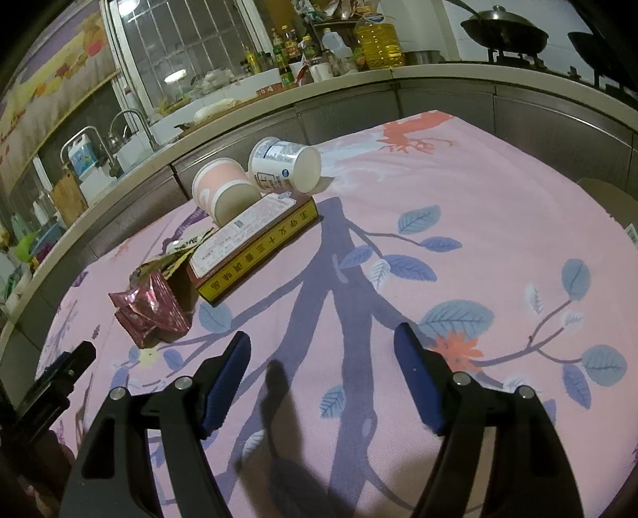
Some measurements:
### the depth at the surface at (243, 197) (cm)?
Roughly 22.0 cm.

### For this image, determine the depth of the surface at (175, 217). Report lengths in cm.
Roughly 38.6 cm.

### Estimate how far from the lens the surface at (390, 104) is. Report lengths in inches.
Roughly 26.1 in.

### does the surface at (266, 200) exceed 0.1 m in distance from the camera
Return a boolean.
True

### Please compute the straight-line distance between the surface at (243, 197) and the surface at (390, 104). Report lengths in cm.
Roughly 73.6 cm.

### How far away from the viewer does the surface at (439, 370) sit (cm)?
Roughly 7.8 cm.

